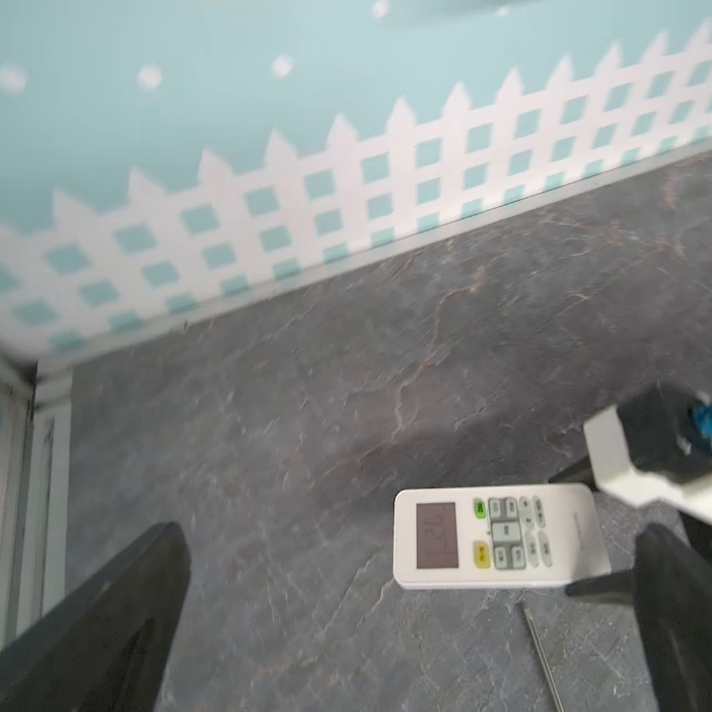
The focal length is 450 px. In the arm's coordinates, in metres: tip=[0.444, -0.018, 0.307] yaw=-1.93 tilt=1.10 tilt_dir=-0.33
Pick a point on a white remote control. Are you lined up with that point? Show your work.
White remote control: at (474, 537)
Where the gripper would land if it went straight down: (416, 624)
Error right in the image: about 0.039 m
Error up in the image: about 0.039 m
Image right, in the arm's axes = (cos(yaw), sin(yaw)) = (cos(-1.93), sin(-1.93)) = (-0.352, -0.936)
Image up, in the arm's axes = (-sin(yaw), cos(yaw)) = (0.936, -0.352)
Move = error right * image right + error up * image up = 0.039 * (-0.352, -0.936) + 0.039 * (0.936, -0.352) = (0.023, -0.050) m
New position = tip + move = (0.444, -0.018) + (0.023, -0.050) = (0.467, -0.068) m
Distance to move = sqrt(0.023^2 + (-0.050)^2) = 0.055 m
Lined up (within 0.02 m)? 0.055 >= 0.02, so no
